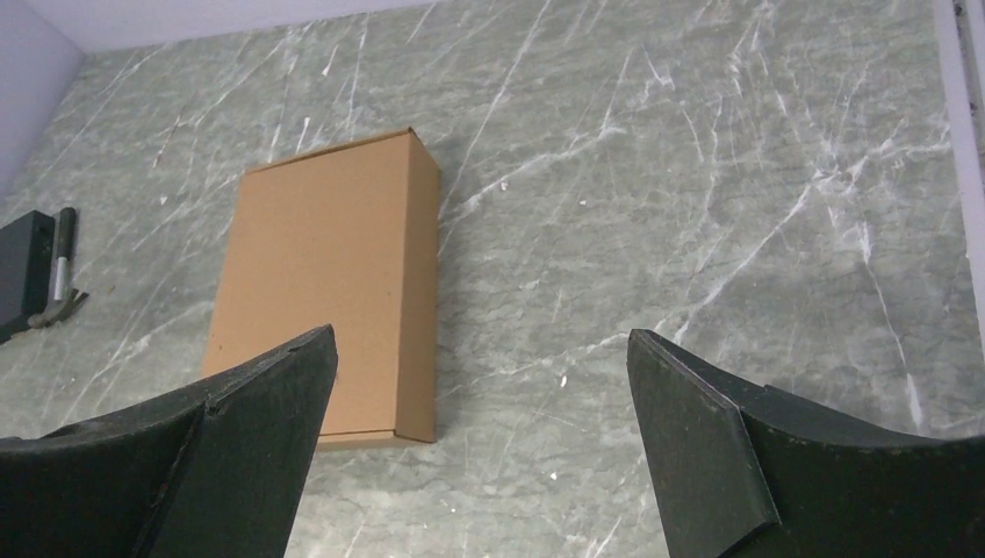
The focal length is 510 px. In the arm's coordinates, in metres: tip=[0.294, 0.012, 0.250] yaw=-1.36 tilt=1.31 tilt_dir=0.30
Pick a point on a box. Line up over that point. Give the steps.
Box: pixel (333, 233)
Going straight down, the gripper lands at: (596, 437)
Offset right in the picture ≈ -0.198 m
Offset up in the picture ≈ 0.163 m
Picture right, in the arm's axes = (cos(yaw), sin(yaw)) = (cos(-1.36), sin(-1.36)) = (0.209, -0.978)
Picture up, in the arm's axes = (-sin(yaw), cos(yaw)) = (0.978, 0.209)
Move = offset right · picture right + offset up · picture up = -0.198 · (0.209, -0.978) + 0.163 · (0.978, 0.209) = (0.118, 0.228) m
Goal = tip + move = (0.294, 0.012) + (0.118, 0.228) = (0.412, 0.240) m
Distance to move = √(0.118² + 0.228²) = 0.257 m
Lined up to begin with (within 0.02 m)? 0.257 ≥ 0.02, so no
